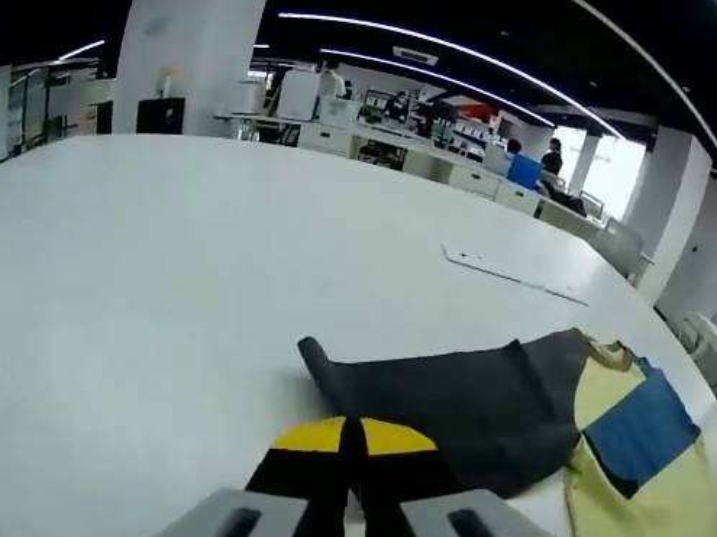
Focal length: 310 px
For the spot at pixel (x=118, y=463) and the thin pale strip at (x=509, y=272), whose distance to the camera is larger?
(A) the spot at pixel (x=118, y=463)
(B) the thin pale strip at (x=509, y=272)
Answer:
B
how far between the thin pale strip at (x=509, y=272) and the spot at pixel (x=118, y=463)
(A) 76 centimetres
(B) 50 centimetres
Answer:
B
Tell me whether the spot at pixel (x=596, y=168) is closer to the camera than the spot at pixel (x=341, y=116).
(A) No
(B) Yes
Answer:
A
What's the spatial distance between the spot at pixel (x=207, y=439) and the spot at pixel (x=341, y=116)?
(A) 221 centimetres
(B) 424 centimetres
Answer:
A
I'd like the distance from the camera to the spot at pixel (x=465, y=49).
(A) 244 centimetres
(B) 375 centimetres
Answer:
B
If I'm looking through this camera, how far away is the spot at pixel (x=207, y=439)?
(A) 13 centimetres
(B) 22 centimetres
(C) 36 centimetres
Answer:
A
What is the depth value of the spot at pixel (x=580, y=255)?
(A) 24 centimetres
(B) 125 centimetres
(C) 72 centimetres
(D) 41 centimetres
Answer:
C
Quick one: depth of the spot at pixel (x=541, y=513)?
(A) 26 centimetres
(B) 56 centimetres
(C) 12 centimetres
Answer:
C
